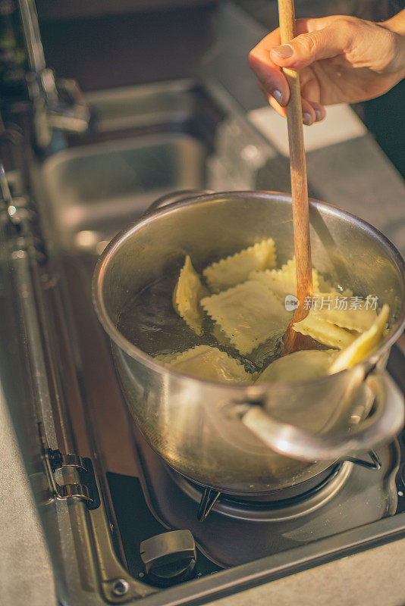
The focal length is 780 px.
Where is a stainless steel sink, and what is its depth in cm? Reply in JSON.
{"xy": [150, 160], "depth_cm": 86.4}
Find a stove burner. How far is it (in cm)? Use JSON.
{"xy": [269, 501], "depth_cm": 48.4}
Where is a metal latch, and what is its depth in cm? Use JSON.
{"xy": [72, 488], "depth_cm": 46.4}
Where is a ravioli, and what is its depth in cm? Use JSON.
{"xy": [208, 365], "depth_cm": 47.2}
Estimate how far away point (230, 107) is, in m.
0.821
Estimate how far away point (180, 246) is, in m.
0.558
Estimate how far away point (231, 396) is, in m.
0.390
